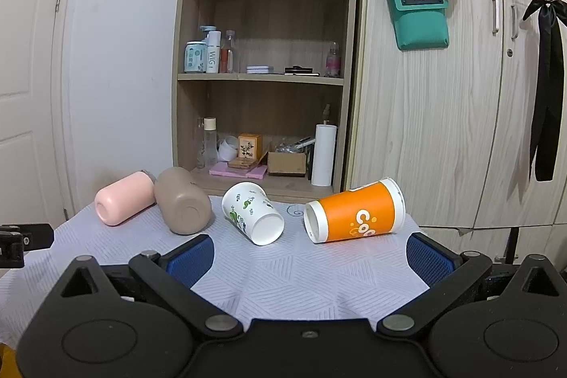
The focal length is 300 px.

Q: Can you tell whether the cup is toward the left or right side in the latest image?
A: right
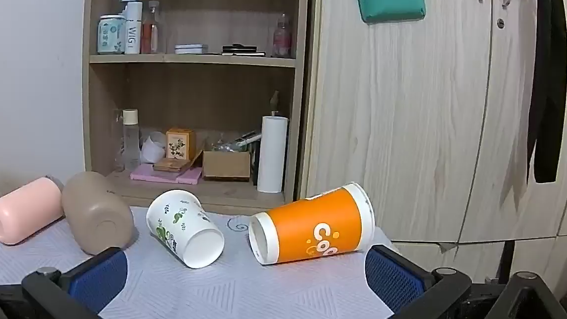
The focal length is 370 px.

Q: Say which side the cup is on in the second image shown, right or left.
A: left
